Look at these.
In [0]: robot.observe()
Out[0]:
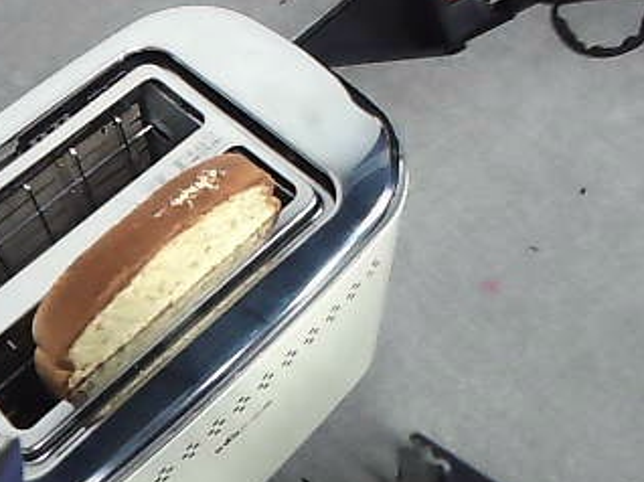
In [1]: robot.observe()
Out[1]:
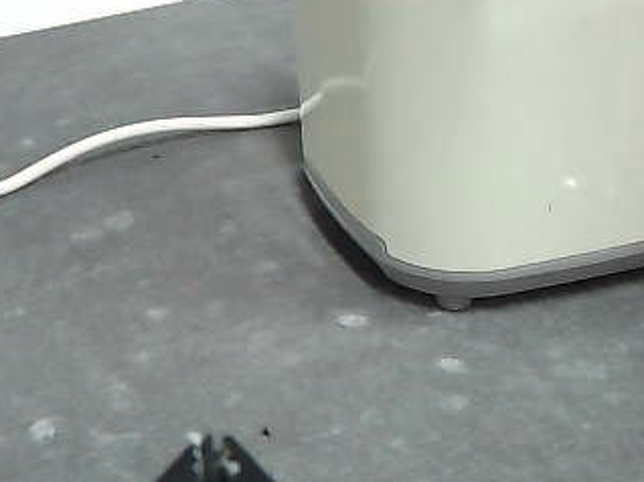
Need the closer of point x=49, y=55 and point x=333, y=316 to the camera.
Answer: point x=333, y=316
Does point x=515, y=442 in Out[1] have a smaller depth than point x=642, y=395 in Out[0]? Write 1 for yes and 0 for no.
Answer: 1
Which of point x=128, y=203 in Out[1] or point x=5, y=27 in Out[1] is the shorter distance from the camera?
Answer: point x=128, y=203 in Out[1]
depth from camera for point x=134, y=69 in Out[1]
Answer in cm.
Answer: 62.3cm
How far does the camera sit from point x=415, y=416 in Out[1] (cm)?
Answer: 31.2cm
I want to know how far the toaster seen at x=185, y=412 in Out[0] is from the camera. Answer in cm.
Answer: 31.9cm
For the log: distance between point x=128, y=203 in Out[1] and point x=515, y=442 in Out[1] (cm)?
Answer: 23.8cm
